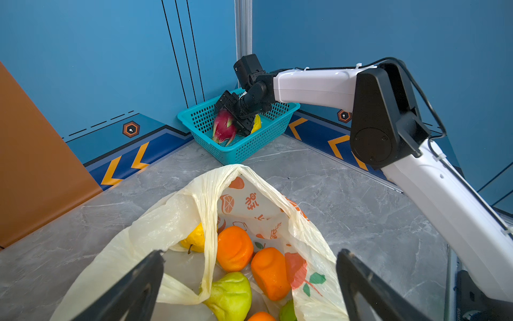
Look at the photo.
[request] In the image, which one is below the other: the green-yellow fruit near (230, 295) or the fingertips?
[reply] the green-yellow fruit near (230, 295)
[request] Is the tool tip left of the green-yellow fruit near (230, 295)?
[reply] no
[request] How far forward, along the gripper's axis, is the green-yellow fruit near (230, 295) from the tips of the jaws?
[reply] 9.7 centimetres
